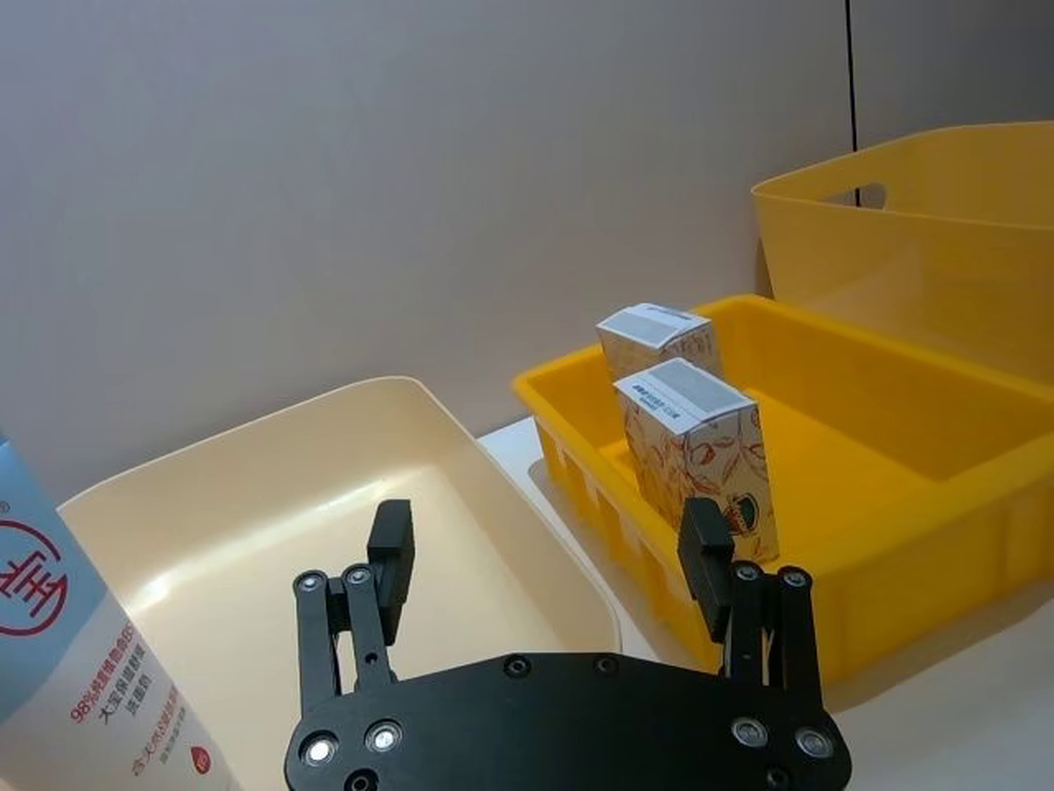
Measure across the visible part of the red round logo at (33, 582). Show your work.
Real span ≈ 3.3 cm
Opposite edges: (33, 529), (33, 633)
Apparent span = 633 - 529 = 104 px
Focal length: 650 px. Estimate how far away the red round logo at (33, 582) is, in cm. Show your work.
Depth = focal length * real span / apparent span = 650 * 3.3 / 104 = 20.6 cm
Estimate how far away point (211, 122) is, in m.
0.384
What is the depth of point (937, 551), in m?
0.230
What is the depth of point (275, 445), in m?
0.444
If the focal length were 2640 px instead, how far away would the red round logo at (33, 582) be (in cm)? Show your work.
Depth = focal length * real span / apparent span = 2640 * 3.3 / 104 = 83.8 cm
